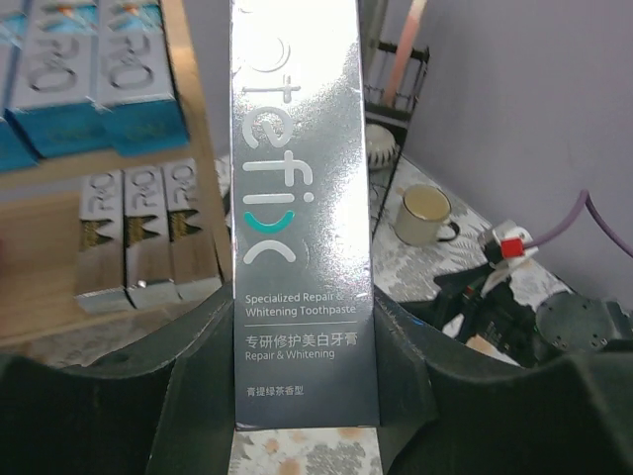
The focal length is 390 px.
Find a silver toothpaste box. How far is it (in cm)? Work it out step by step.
Pixel: (148, 262)
Opposite edges: (126, 239), (169, 233)
Apparent size = sqrt((169 - 126)**2 + (239 - 233)**2) = 43 px
Physical size ~ 4.7 cm
Distance from the camera = focal length * physical size / apparent size = 390 * 4.7 / 43 = 42.6 cm
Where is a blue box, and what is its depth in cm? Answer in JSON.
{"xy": [16, 153], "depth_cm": 24.0}
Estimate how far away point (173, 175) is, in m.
0.487
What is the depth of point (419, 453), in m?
0.072
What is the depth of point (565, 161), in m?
0.658
